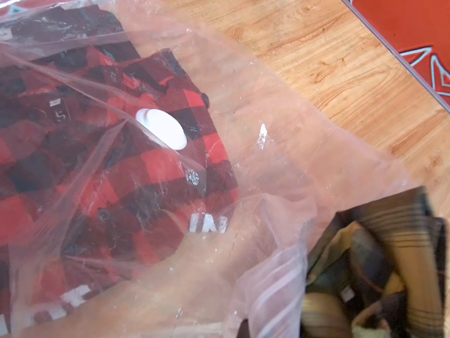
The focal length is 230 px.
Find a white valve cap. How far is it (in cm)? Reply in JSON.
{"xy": [172, 139], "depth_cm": 26.7}
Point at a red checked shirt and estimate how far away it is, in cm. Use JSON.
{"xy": [36, 154], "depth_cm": 22.8}
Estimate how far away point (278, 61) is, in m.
0.389
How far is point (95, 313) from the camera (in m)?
0.237
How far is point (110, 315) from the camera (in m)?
0.239
